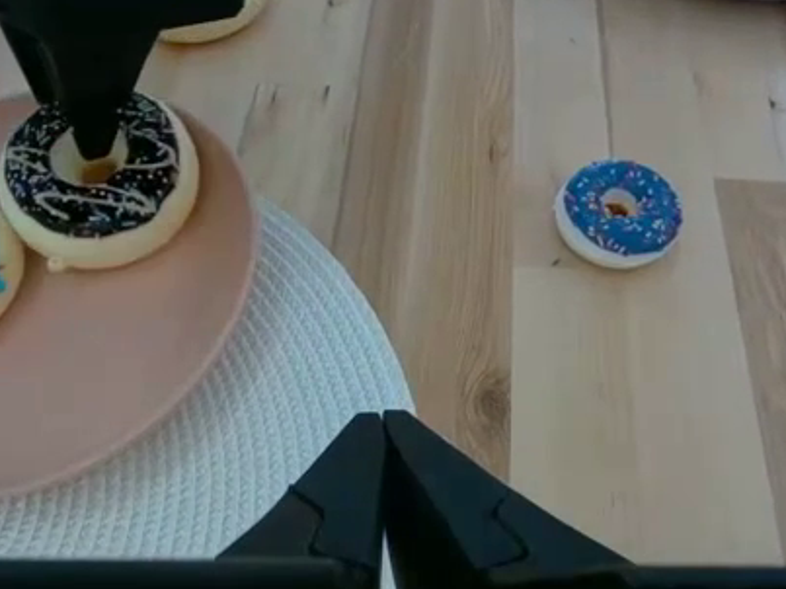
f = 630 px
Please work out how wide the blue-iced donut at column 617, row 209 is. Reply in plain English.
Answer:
The blue-iced donut at column 617, row 209 has a width of 1.9 in.
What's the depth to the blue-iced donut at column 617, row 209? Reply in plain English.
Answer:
The blue-iced donut at column 617, row 209 is at a depth of 10.0 in.
